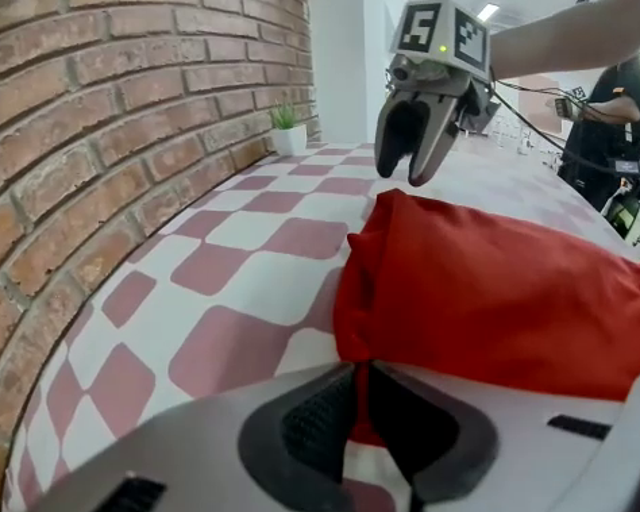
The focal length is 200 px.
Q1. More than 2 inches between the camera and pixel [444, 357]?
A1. yes

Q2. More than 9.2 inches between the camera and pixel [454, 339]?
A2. no

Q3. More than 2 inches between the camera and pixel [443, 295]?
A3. yes

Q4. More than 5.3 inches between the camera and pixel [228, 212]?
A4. yes

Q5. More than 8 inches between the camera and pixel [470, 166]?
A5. yes

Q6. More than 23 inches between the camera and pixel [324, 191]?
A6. no

